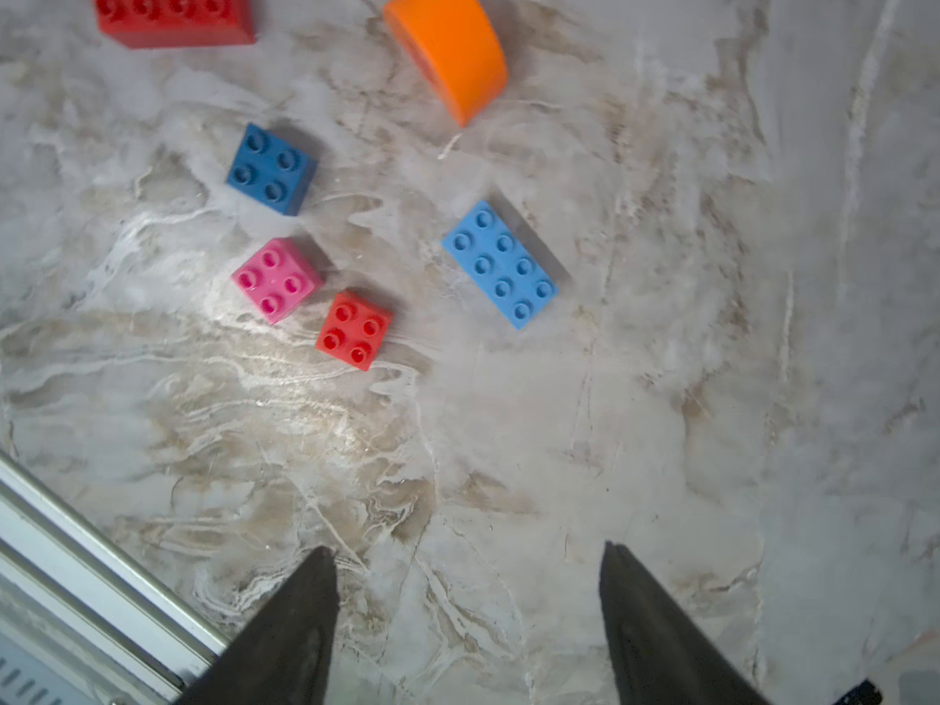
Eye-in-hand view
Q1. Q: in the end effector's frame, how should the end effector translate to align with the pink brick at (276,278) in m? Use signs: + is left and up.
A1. +0.106, +0.010

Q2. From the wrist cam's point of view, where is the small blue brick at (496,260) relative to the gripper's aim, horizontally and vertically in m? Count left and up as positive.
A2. -0.011, +0.016

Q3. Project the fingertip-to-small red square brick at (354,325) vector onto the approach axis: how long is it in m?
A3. 0.144

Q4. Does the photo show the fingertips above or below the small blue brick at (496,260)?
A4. Below.

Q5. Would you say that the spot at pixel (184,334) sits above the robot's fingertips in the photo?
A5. Yep.

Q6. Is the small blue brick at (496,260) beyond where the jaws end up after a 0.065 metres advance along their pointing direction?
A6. Yep.

